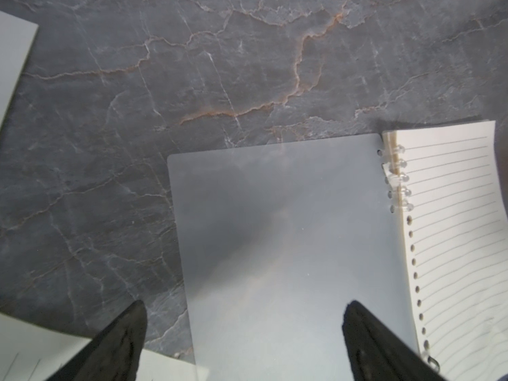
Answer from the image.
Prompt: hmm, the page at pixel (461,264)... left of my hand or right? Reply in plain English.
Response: With respect to the fingers, the page at pixel (461,264) is located on the right.

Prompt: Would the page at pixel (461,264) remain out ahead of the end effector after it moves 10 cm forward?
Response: No.

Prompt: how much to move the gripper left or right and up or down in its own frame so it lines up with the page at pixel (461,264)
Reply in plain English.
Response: The alignment correction needed for the page at pixel (461,264) in the gripper's own frame is 18.0 cm right and 5.8 cm down.

